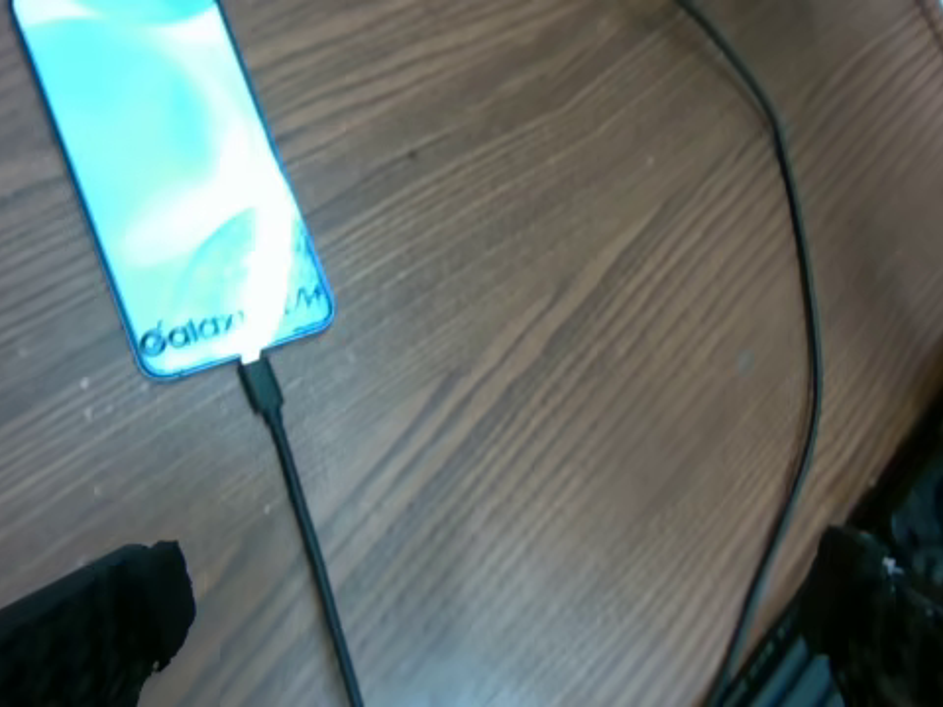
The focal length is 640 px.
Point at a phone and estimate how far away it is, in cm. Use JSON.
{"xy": [185, 193], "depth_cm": 24.6}
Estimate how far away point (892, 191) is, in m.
0.42
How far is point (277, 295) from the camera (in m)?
0.25
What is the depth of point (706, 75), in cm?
37.0
